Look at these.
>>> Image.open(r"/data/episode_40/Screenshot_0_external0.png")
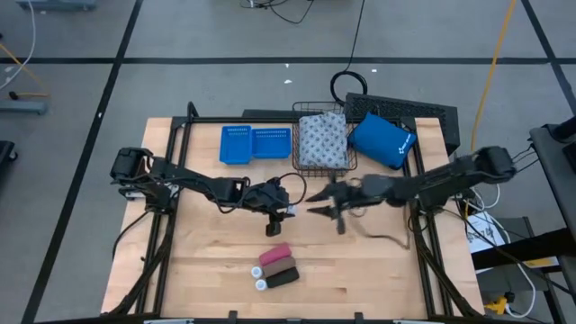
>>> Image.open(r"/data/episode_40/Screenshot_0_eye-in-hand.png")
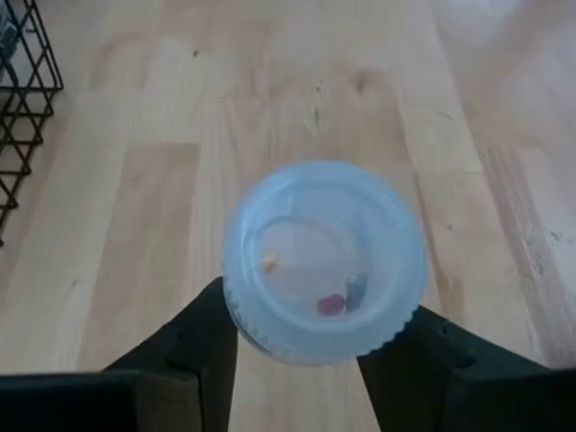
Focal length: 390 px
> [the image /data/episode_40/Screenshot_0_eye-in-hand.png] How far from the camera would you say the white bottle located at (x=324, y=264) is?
7.2 centimeters
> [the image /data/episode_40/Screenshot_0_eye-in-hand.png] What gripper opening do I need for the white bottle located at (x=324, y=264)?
3.7 centimeters
